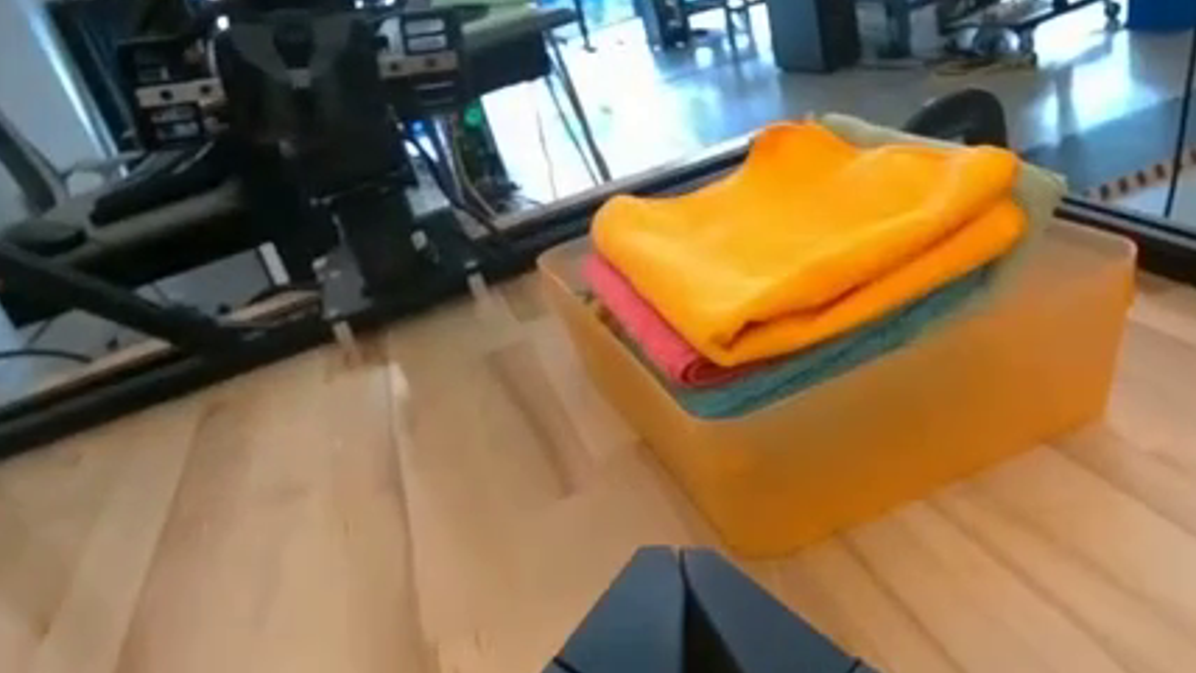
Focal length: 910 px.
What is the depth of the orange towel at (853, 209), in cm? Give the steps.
Actual size: about 14.8 cm
Edges: (652, 301), (987, 149)
Size in pixels = sqrt((987 - 652)^2 + (301 - 149)^2) = 368 px
Depth = focal length * actual size / size in pixels = 910 * 14.8 / 368 = 36.6 cm
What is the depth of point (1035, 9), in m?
4.306
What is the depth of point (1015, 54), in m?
4.214
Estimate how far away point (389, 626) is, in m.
0.368
